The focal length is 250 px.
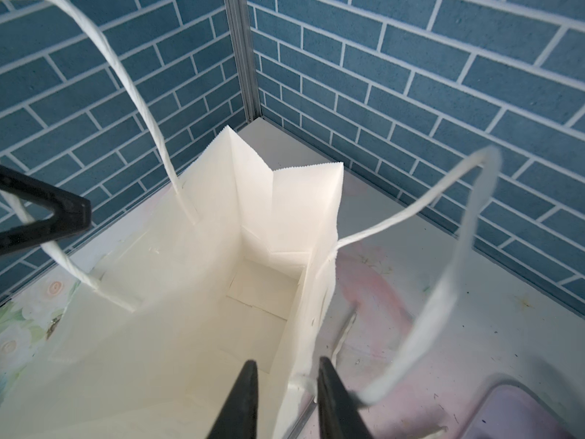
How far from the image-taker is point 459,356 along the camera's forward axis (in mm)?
370

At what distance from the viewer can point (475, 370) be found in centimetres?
36.1

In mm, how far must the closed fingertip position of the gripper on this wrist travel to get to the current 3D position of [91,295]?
128

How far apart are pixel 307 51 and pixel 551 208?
1.508ft

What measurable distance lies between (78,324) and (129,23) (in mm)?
476

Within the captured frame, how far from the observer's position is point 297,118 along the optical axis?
623 millimetres

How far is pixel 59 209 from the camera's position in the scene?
11.4 cm

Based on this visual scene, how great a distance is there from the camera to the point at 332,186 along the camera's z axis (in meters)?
0.211

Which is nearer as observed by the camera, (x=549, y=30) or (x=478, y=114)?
(x=549, y=30)

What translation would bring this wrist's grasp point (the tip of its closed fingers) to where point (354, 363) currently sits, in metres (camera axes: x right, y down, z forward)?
(0.096, 0.147, 0.273)

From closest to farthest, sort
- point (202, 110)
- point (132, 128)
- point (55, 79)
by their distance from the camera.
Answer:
point (55, 79) → point (132, 128) → point (202, 110)

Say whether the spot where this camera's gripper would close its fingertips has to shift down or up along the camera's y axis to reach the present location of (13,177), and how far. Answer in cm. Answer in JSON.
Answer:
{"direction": "up", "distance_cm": 7.0}

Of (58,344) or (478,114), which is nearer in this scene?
(58,344)

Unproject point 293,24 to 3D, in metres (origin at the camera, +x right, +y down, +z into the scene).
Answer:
(0.001, -0.340, 0.477)

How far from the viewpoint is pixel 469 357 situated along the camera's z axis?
36.9 centimetres

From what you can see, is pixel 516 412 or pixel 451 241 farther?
pixel 451 241

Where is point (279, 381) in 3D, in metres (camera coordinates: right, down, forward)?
(-0.007, 0.085, 0.136)

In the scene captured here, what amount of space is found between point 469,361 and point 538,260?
199mm

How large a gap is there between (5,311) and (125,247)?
0.490m

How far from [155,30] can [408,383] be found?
0.680m

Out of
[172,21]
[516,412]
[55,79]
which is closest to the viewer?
[516,412]

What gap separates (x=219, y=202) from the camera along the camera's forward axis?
8.92 inches

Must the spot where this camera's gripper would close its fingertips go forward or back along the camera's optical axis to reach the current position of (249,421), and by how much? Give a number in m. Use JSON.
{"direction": "back", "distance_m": 0.025}

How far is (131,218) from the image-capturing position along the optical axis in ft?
1.675

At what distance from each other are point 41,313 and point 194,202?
445 mm

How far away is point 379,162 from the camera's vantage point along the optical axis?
524 millimetres

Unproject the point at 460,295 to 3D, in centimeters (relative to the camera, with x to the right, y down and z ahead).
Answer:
(28.1, 11.9, 41.9)
